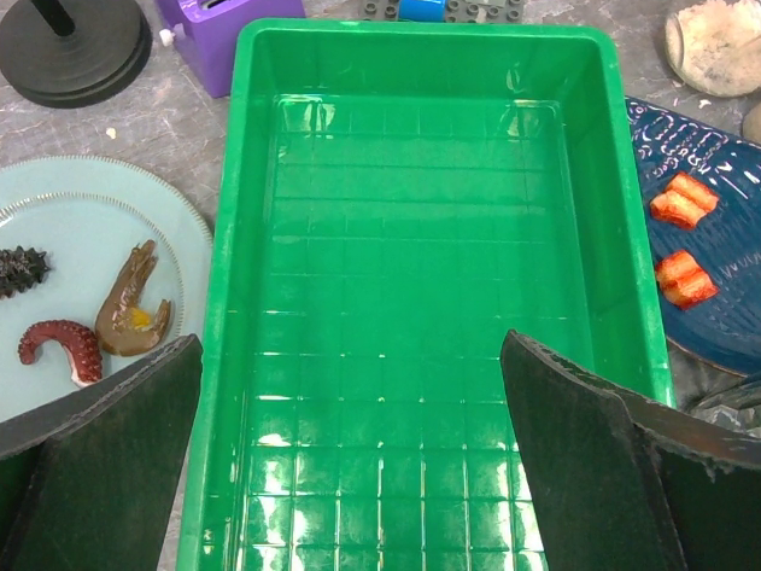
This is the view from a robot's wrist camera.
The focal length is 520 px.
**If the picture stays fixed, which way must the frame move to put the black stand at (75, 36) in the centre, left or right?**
left

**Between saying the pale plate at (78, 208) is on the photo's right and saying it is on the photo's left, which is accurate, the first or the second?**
the second

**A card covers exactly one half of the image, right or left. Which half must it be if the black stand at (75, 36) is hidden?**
left

